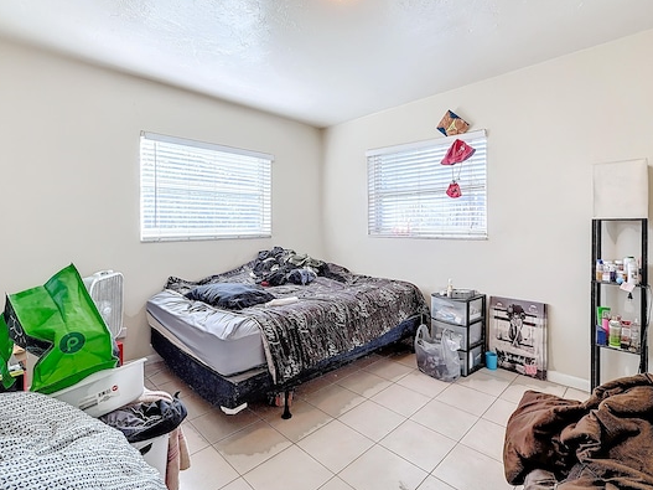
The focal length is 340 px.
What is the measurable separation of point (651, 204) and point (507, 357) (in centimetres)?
155

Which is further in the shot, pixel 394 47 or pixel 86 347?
pixel 394 47

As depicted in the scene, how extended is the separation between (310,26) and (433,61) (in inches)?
41.2

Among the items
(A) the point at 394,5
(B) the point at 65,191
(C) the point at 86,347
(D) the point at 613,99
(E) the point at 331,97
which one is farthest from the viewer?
(E) the point at 331,97

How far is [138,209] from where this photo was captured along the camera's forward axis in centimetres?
301

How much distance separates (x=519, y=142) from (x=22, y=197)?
3.84 m

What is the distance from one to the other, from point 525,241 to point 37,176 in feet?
12.5

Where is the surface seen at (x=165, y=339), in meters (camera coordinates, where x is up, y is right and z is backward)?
(-0.74, -1.27, -2.76)

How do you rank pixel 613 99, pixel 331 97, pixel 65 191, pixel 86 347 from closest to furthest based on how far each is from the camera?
pixel 86 347 → pixel 613 99 → pixel 65 191 → pixel 331 97

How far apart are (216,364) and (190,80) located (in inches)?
94.0

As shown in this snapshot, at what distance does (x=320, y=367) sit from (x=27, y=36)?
120 inches

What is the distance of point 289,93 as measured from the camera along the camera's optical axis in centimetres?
319

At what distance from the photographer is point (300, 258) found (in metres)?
3.82

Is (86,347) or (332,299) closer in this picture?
(86,347)

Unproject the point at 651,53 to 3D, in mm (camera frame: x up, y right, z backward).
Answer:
(1267, 2155, -2071)

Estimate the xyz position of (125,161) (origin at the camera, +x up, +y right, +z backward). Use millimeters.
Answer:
(723, -1721, -2917)

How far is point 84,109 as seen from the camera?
8.80 ft

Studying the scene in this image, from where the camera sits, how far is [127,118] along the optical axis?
2.89 metres

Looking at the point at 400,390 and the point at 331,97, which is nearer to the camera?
the point at 400,390

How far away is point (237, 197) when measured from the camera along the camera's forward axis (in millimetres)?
3681

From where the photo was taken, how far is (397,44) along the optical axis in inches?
89.2

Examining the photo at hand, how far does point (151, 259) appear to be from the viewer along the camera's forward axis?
10.2ft

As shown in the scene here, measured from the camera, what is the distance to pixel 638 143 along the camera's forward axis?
7.12 ft
